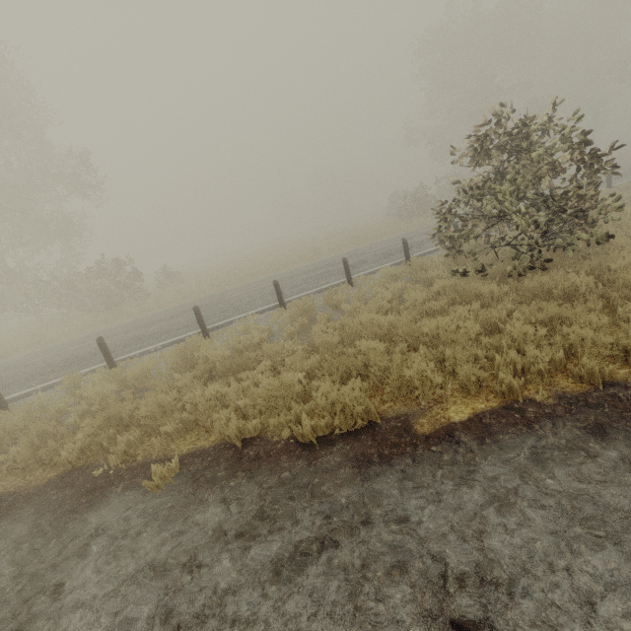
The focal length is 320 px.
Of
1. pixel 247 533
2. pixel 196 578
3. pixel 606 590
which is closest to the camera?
pixel 606 590

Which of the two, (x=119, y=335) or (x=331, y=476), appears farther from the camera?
(x=119, y=335)

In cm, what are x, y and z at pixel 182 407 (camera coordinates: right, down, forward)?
(-246, 171, 585)

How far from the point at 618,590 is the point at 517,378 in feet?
7.37

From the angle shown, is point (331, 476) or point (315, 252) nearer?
point (331, 476)

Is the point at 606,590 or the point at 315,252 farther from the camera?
the point at 315,252

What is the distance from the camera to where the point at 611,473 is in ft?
9.64

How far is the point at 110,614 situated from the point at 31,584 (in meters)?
1.28

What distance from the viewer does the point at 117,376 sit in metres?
7.06

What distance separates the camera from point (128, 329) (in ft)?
41.7

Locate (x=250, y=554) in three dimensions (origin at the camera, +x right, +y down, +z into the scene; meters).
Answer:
(-0.64, 2.37, 3.12)

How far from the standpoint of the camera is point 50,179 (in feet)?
72.4

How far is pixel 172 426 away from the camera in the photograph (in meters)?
5.15

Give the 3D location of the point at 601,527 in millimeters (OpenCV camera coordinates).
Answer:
(2326, 1726, 2562)

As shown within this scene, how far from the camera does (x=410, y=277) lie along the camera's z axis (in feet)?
32.0

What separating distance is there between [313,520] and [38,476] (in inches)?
196

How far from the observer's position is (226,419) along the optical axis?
16.5 ft

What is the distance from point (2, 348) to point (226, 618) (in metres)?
21.0

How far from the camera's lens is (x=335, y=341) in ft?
19.8

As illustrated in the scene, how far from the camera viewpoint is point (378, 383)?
483 cm

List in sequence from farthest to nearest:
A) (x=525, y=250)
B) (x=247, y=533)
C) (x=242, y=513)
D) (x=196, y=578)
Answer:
(x=525, y=250) > (x=242, y=513) > (x=247, y=533) > (x=196, y=578)
